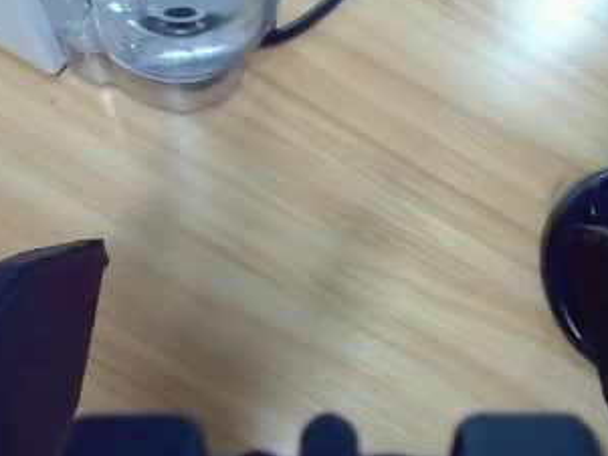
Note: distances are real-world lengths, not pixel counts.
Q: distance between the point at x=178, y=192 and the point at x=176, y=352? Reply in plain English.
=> approx 6.9 centimetres
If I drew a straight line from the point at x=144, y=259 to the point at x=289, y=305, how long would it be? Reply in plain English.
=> Best guess: 6.4 centimetres.
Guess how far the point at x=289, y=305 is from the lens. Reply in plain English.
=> 25.7 centimetres from the camera.
